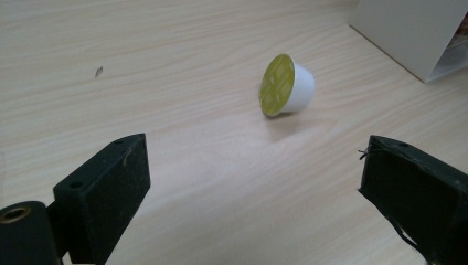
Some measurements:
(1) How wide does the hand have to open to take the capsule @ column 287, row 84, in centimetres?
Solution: 4.6 cm.
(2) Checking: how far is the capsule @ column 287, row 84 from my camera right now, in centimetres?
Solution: 19.6 cm.
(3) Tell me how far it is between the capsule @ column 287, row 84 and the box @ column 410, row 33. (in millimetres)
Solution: 183 mm.
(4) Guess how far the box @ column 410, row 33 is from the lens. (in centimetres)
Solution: 26.6 cm.
